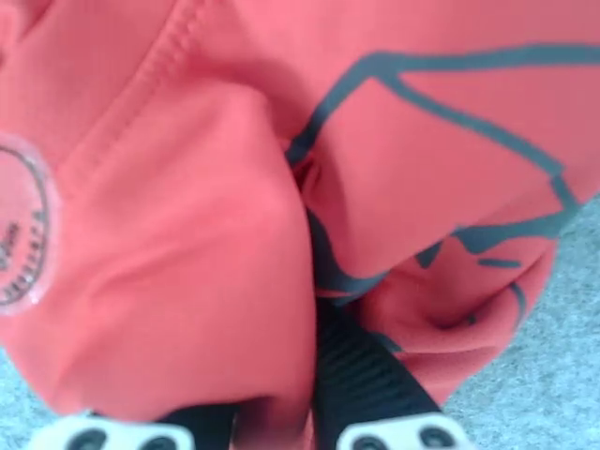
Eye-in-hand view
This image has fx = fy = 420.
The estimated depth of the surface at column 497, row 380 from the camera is 141 mm.
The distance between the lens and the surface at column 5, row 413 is 153 mm.
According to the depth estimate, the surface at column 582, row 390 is 142 mm from the camera.
